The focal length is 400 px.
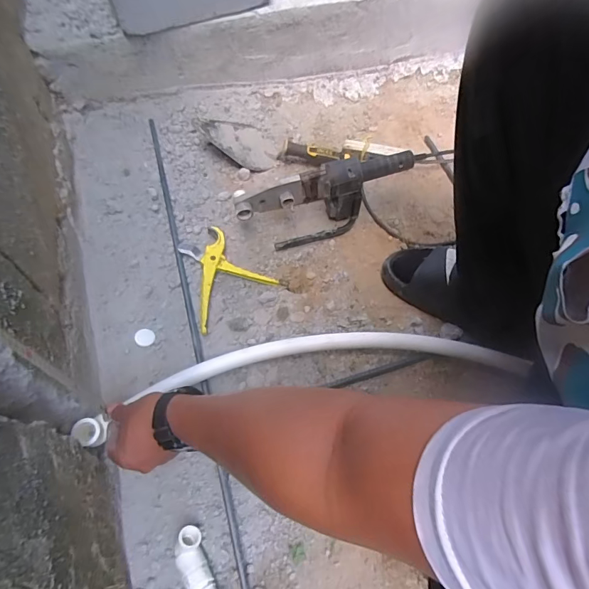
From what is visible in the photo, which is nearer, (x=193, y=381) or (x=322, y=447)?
(x=322, y=447)

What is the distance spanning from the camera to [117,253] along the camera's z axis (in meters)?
0.722

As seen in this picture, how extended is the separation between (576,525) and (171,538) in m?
0.520

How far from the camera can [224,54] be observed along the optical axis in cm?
83.2

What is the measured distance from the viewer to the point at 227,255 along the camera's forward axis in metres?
0.727

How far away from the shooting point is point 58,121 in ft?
2.653

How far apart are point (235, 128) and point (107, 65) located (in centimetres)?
27.4

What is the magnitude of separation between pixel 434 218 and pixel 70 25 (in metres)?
0.784

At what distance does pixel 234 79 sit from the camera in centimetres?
87.8

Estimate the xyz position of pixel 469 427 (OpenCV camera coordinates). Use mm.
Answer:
(80, 61, 183)

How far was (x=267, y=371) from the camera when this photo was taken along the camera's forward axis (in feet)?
2.073

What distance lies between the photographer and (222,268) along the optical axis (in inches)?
27.77

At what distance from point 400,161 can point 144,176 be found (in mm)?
505

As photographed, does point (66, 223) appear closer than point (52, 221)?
No

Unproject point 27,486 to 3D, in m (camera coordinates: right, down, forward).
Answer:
(-0.231, 0.166, 0.345)

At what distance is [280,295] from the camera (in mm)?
703

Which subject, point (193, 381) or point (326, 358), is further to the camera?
point (326, 358)

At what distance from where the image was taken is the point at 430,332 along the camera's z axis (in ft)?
2.192

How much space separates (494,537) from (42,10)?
3.485 feet

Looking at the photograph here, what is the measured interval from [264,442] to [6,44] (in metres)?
0.753

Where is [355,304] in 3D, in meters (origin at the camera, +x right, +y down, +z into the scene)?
(0.107, 0.017, 0.700)

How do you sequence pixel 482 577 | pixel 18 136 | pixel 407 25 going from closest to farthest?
pixel 482 577 < pixel 18 136 < pixel 407 25

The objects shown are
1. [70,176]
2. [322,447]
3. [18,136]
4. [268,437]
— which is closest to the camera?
[322,447]
